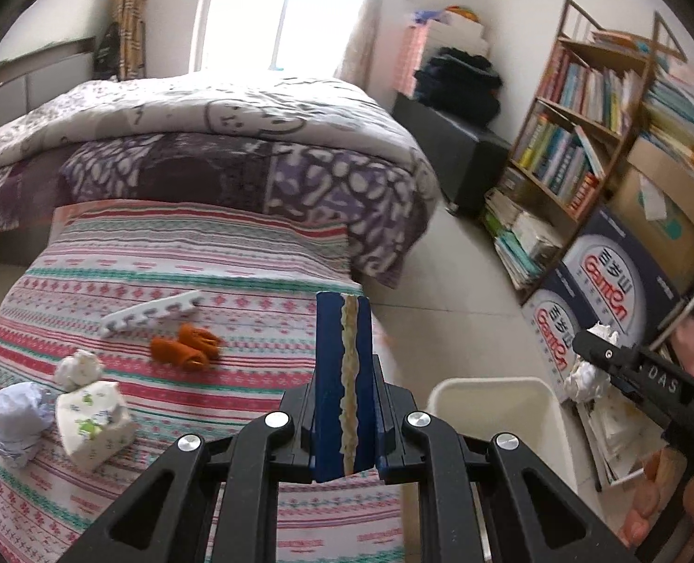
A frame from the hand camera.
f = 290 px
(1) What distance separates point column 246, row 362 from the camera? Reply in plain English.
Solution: It's 0.279 m away.
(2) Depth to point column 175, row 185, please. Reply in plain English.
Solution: Its depth is about 0.435 m.
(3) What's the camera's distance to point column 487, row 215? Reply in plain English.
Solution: The depth is 1.134 m.
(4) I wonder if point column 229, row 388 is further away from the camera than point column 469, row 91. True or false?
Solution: false
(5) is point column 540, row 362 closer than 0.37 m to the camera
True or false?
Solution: false
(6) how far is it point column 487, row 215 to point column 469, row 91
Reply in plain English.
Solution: roughly 0.847 m
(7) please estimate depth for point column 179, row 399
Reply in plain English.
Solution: 0.230 m or so.
